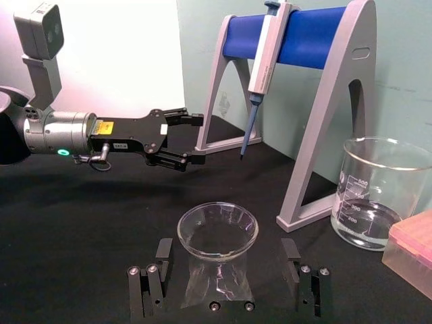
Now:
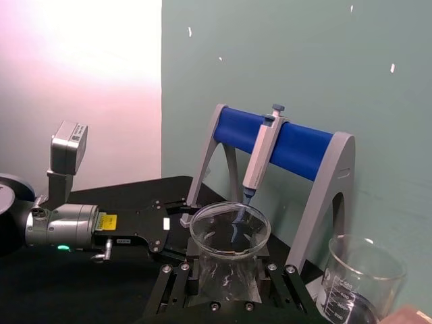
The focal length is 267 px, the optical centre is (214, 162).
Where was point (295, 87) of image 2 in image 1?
out of view
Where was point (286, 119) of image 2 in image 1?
[295, 6]
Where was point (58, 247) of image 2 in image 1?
[58, 151]
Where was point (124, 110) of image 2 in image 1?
[142, 53]
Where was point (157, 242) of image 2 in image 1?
[153, 145]
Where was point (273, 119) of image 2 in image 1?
[278, 5]
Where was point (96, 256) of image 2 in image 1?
[93, 158]
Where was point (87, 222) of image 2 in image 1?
[81, 125]
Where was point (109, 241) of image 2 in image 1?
[106, 144]
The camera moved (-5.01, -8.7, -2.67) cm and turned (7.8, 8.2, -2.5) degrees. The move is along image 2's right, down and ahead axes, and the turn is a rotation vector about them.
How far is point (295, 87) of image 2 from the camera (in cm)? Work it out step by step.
Same point in image 1: out of view, so can't triangulate
Depth ≈ 50.2 cm
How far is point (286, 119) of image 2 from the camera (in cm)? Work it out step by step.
Same point in image 1: (295, 6)
Lens distortion: small
With the camera's turn undone = (295, 6) rotated by (-7.8, -8.2, 2.5) degrees = (256, 58)
Parallax in y = 58 − 119 = -61 px
Pixels from centre = 58 − 162 = -104 px
Depth = (focal length × move down − pixels from centre × move ahead) / parallax = (267 × (-8.7) − (-104) × (-2.67)) / (-61) = (-2322.9 − 277.68) / (-61) = -2600.58 / (-61) = 42.6 cm
